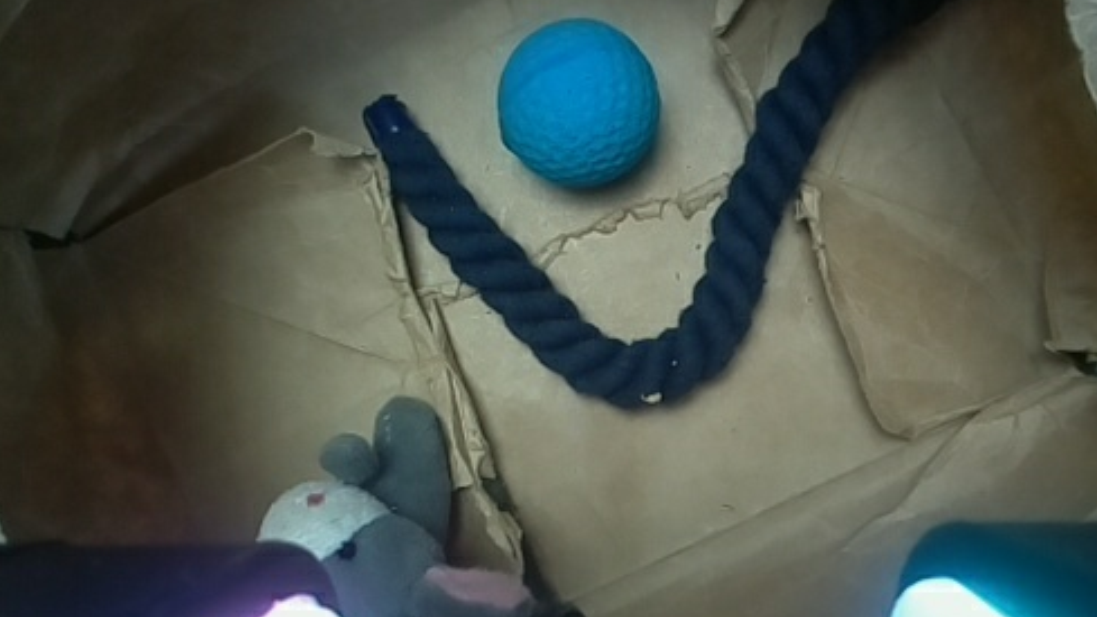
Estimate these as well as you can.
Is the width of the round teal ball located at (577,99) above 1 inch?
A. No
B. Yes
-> B. Yes
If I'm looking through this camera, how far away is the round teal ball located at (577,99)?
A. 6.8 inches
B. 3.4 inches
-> A. 6.8 inches
